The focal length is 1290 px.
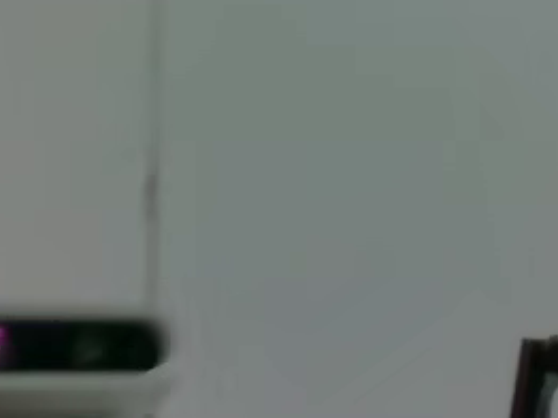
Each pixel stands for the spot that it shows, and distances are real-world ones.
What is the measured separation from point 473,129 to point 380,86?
0.176ft

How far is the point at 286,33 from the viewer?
24.45 inches

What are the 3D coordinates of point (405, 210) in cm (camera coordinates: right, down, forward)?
(6.3, 0.1, 64.0)

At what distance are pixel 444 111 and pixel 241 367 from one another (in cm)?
16.0

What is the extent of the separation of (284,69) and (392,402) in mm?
173

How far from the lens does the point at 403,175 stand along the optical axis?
63.8cm

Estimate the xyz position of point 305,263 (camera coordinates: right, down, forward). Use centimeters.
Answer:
(1.3, 2.6, 62.9)

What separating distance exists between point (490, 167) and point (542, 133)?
32 mm

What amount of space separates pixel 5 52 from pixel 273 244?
15.5 centimetres

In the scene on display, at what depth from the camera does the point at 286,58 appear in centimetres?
62.2

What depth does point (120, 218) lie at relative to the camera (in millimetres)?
605

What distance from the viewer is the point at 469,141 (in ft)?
2.12

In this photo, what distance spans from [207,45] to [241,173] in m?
0.06

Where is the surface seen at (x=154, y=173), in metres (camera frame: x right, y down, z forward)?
(-0.059, -0.017, 0.608)

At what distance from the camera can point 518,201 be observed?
65.4cm

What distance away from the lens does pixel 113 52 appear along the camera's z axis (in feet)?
1.97

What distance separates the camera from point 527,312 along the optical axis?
2.167ft

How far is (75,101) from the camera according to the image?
1.962ft
